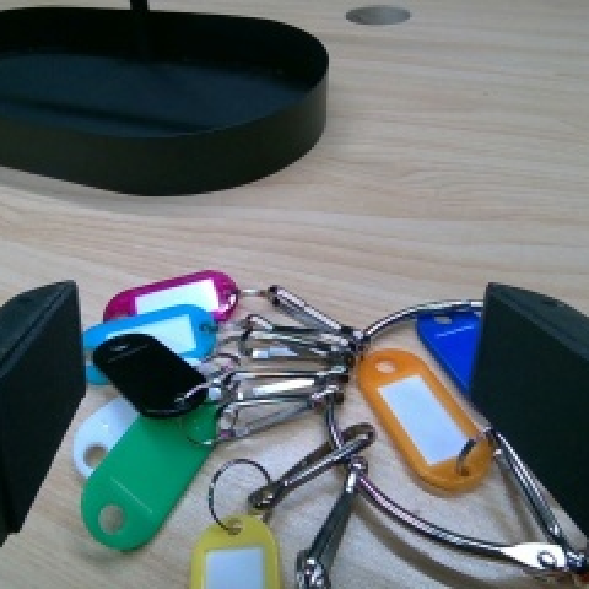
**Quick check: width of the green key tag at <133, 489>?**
2.1 centimeters, roughly.

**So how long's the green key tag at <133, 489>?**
Best guess, 3.7 centimeters.

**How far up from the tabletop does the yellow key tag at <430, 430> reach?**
Its top is 1.5 centimeters up.

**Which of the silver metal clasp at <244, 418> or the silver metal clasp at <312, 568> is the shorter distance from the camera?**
The nearer one is the silver metal clasp at <312, 568>.

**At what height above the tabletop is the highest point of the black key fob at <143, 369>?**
Its top is 2.0 centimeters up.

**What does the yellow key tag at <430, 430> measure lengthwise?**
It's about 4.7 centimeters long.

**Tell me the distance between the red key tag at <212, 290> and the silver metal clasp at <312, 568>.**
It's about 9.7 centimeters.

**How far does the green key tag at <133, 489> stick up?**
Its top is 1.5 centimeters up.

